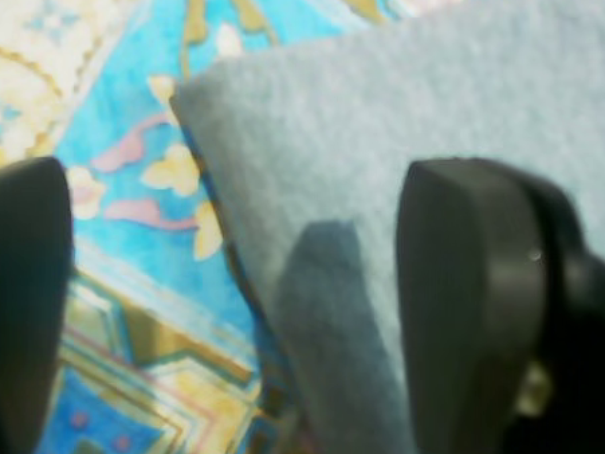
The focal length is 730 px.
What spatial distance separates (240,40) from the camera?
7.79 inches

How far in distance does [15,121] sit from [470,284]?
0.136 meters

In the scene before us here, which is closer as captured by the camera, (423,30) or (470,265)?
(470,265)

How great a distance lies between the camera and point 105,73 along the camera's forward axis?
18.8 centimetres

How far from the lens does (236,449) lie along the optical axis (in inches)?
7.64

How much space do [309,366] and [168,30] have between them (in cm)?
9.5

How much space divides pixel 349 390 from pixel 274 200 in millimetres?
50

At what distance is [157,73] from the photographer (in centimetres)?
19.2

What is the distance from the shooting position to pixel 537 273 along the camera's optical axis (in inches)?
3.23

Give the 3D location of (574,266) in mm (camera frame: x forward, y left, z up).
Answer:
(83, -30, -4)

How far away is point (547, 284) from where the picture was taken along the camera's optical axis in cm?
8.3

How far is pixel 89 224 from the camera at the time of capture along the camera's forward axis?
186 millimetres

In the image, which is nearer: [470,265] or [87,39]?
[470,265]

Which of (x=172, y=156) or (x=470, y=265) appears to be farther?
(x=172, y=156)

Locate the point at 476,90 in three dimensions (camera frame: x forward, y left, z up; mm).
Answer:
(193, -45, 35)

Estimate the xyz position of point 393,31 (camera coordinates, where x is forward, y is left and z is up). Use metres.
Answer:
(0.187, -0.023, 0.049)

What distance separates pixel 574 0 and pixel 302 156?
0.087m

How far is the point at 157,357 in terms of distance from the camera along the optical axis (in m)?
0.190

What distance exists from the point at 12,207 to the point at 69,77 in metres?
0.100

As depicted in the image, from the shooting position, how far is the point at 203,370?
19.3 cm

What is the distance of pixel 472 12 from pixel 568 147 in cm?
4.4
